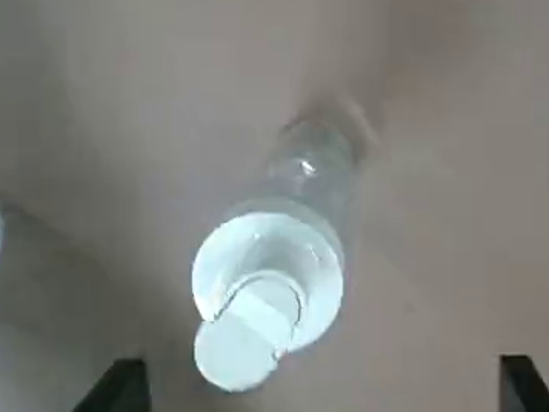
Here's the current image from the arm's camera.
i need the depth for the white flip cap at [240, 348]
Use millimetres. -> 204 millimetres
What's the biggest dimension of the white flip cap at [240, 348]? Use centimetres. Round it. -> 4 centimetres
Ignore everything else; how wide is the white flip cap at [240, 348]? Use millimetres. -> 26 millimetres
